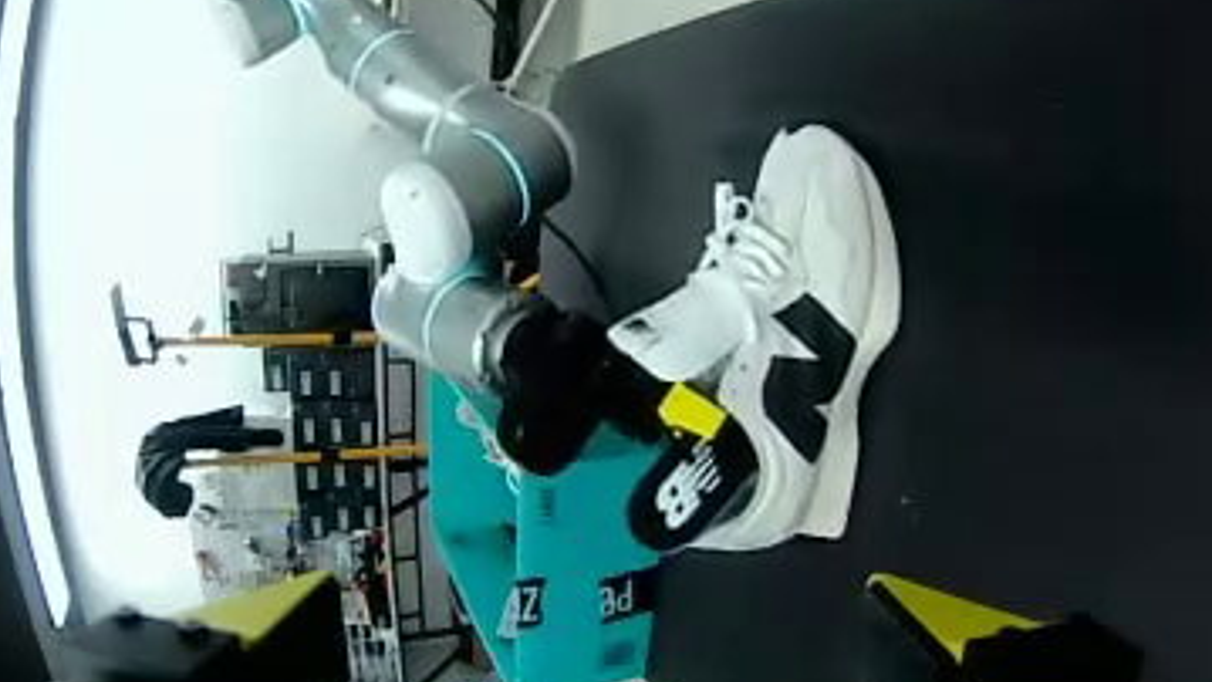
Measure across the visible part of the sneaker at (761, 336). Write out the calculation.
True span ~ 14.8 cm
Opposite edges: (649, 307), (871, 365)
Apparent span = sqrt((871 - 649)**2 + (365 - 307)**2) = 229 px
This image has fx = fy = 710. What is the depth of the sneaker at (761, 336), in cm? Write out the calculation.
Distance = focal length * true span / apparent span = 710 * 14.8 / 229 = 45.9 cm
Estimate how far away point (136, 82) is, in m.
2.654
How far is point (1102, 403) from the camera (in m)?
0.293
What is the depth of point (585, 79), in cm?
84.5
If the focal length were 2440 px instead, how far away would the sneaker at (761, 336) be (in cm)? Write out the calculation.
Distance = focal length * true span / apparent span = 2440 * 14.8 / 229 = 157.7 cm
